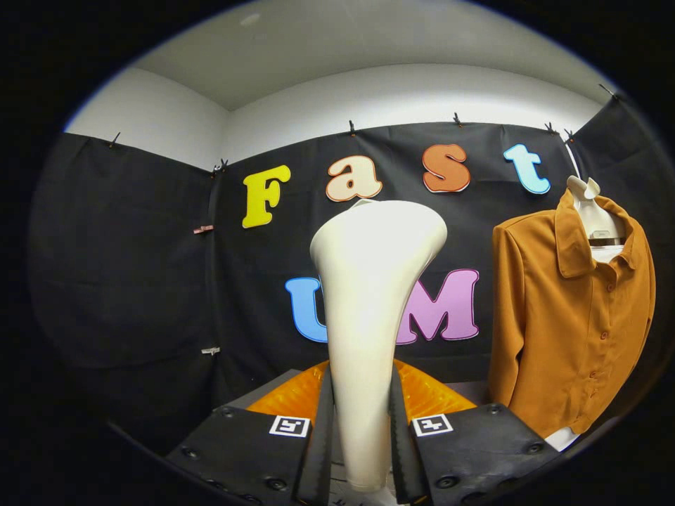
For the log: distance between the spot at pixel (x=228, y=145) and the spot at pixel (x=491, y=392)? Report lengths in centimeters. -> 199.4
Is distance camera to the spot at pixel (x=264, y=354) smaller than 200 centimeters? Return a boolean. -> true
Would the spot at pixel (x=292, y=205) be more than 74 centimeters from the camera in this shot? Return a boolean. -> true
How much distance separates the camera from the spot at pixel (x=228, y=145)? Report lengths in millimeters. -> 1407
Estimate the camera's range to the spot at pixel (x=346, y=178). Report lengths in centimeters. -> 95.0
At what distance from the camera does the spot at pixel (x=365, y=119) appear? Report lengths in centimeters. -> 104.2
